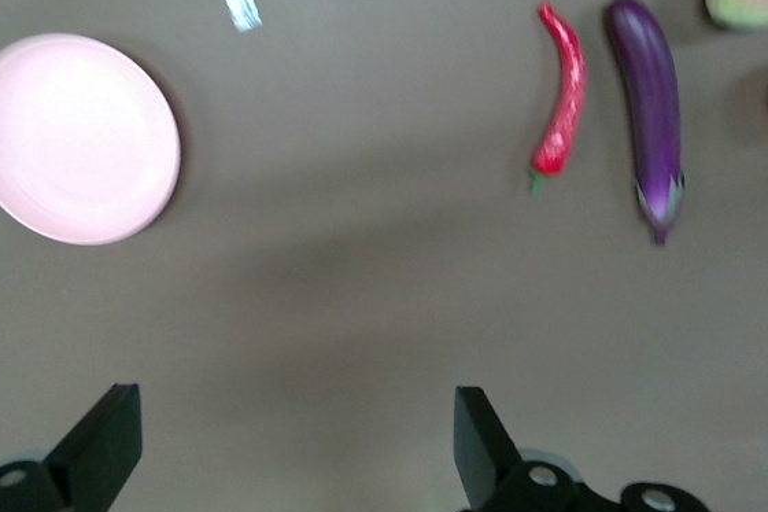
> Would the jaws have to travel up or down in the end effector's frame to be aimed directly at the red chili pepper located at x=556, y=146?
It's up in the gripper's frame.
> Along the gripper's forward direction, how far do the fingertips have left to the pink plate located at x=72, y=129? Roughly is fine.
36 cm from the fingertips.
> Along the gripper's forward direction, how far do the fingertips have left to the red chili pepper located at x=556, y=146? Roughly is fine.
35 cm from the fingertips.
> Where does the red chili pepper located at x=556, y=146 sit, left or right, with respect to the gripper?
Right for the red chili pepper located at x=556, y=146.
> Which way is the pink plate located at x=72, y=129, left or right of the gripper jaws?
Left.
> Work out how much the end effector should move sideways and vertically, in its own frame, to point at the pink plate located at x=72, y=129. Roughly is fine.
Go 25 cm to the left and 10 cm up.
